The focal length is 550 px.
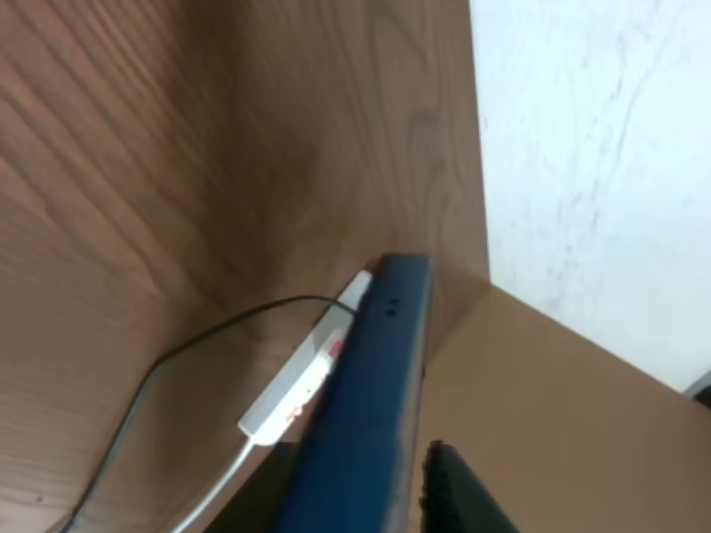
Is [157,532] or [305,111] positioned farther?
[157,532]

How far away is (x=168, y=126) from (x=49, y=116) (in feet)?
0.21

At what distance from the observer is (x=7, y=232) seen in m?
0.27

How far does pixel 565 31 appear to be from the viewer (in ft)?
1.43

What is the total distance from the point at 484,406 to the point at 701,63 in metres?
0.65

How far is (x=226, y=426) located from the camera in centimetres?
53.2

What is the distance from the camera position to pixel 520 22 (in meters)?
0.46

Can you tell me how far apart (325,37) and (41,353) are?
264 millimetres

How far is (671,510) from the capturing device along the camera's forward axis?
29.79 inches

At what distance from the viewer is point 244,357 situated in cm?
49.4

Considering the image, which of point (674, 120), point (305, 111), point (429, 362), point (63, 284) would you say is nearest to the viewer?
point (63, 284)

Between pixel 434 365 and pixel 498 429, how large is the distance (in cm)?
15.2

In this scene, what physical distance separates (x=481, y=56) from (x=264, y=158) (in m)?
0.27

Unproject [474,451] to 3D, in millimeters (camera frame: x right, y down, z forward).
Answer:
(193, 300, 871)

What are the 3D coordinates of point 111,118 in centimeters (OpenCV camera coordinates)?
(-12.3, -7.5, 28.1)

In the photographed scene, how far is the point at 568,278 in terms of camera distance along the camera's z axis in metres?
0.78

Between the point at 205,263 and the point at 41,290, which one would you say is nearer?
the point at 41,290

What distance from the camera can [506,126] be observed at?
0.59 meters

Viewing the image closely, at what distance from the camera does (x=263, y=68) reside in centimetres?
33.8

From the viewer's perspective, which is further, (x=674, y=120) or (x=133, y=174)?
(x=674, y=120)

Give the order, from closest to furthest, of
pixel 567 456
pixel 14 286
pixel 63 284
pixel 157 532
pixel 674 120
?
pixel 14 286, pixel 63 284, pixel 674 120, pixel 157 532, pixel 567 456

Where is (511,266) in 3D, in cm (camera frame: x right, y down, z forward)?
(25.5, 0.0, 88.4)

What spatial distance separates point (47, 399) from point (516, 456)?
0.71m
